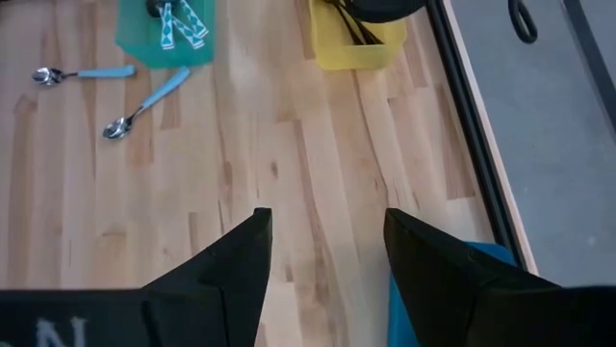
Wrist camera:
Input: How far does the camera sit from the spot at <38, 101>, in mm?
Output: Approximately 480 millimetres.
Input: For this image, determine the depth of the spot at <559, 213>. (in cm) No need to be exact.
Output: Approximately 122 centimetres.
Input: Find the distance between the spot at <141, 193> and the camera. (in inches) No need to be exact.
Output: Approximately 17 inches.
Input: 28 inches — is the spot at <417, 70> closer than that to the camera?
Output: Yes.
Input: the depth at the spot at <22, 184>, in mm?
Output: Approximately 447 millimetres.
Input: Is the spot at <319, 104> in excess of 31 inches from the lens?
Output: No.
